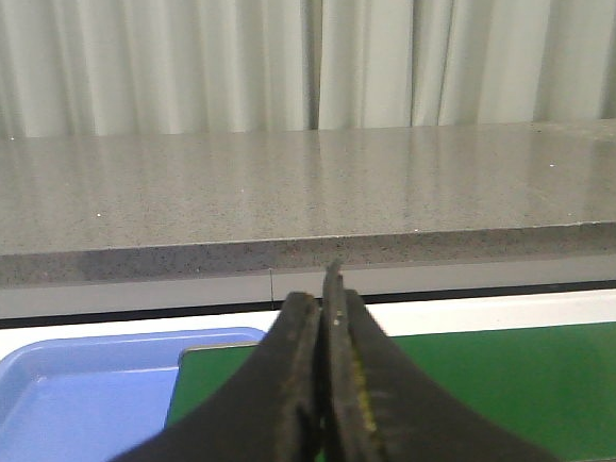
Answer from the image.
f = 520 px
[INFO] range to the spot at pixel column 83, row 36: 1116 mm
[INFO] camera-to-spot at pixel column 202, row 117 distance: 1221 mm
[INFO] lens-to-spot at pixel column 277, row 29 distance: 1140 mm
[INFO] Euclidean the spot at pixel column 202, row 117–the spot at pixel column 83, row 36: 295 mm
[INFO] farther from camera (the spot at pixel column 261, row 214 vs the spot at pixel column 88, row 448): the spot at pixel column 261, row 214
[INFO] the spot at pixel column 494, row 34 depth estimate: 1186 mm
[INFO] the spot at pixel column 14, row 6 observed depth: 1064 mm
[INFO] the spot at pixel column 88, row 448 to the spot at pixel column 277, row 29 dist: 937 mm
